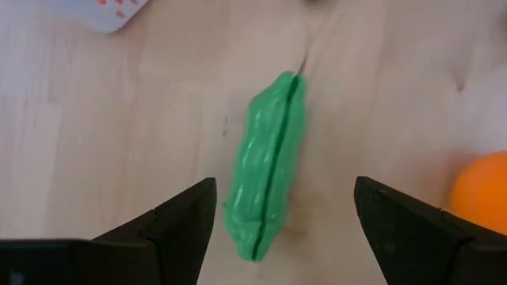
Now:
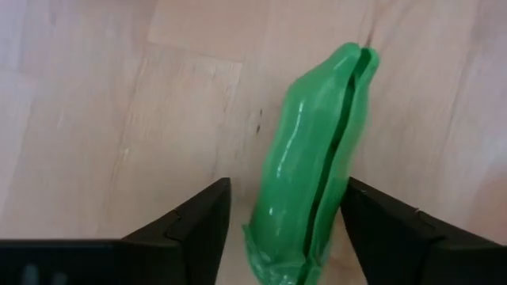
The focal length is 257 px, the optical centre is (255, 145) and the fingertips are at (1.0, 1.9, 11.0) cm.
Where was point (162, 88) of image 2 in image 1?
[152, 108]
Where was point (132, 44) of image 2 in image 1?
[129, 77]
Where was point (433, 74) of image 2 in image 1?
[354, 84]
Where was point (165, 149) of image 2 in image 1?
[158, 152]
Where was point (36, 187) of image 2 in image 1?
[66, 187]
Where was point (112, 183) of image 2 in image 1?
[121, 180]
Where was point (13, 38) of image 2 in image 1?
[44, 78]
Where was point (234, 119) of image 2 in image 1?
[206, 126]
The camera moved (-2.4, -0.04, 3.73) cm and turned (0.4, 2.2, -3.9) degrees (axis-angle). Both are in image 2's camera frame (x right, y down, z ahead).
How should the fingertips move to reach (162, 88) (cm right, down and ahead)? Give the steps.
Same point in image 1: (152, 108)
Lens distortion: small
With the camera's turn undone = (152, 108) rotated by (-0.4, -2.2, 3.9) degrees = (143, 102)
Shift in x = 143 - 162 = -19 px
Pixels from centre = 143 - 255 = -112 px
Depth = (focal length × move right - pixels from centre × move ahead) / shift = (257 × (-2.4) - (-112) × 3.73) / (-19) = (-616.8 - (-417.76)) / (-19) = -199.04 / (-19) = 10.5 cm
Right of the camera = (x - centre x) × depth / focal length = (162 - 255) × 10.5 / 257 = -3.8 cm
Down from the camera = (y - centre y) × depth / focal length = (88 - 145) × 10.5 / 257 = -2.3 cm
Offset = (right, down, depth) - fingertips = (-3.8, -2.3, 10.5) - (1.0, 1.9, 11.0) = (-4.8, -4.2, -0.5) cm
If I closed now, would that point be between the fingertips? no
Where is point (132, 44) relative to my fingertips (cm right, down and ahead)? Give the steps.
Same point in image 1: (129, 77)
Lens distortion: small
With the camera's turn undone = (129, 77) rotated by (-0.4, -2.2, 3.9) degrees = (122, 69)
Shift in y = 69 - 44 = 25 px
Pixels from centre = 69 - 145 = -76 px
Depth = (focal length × move down - pixels from centre × move ahead) / shift = (257 × (-0.04) - (-76) × 3.73) / 25 = (-10.28 - (-283.48)) / 25 = 273.2 / 25 = 10.9 cm
Right of the camera = (x - centre x) × depth / focal length = (132 - 255) × 10.9 / 257 = -5.2 cm
Down from the camera = (y - centre y) × depth / focal length = (44 - 145) × 10.9 / 257 = -4.3 cm
Offset = (right, down, depth) - fingertips = (-5.2, -4.3, 10.9) - (1.0, 1.9, 11.0) = (-6.2, -6.2, -0.1) cm
If I closed now, would that point be between the fingertips? no
